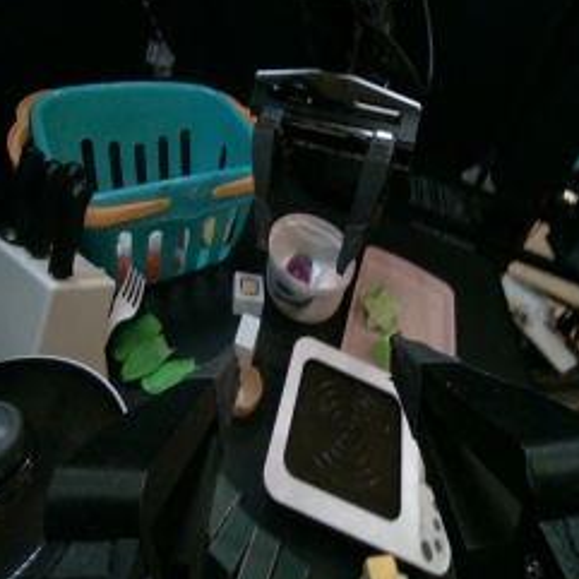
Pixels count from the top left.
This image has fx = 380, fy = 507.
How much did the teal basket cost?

I can't tell the basket's price from a photo.

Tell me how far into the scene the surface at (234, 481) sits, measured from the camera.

approx. 35.1 cm

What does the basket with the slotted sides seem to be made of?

It seems to be made of plastic.

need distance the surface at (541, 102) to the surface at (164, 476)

approx. 88.6 cm

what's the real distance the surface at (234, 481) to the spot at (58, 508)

approx. 30.2 cm

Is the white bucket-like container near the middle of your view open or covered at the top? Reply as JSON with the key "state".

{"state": "open"}

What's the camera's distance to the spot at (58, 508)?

approx. 6.9 cm

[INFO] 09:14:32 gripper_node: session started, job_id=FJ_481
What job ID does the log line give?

FJ_481

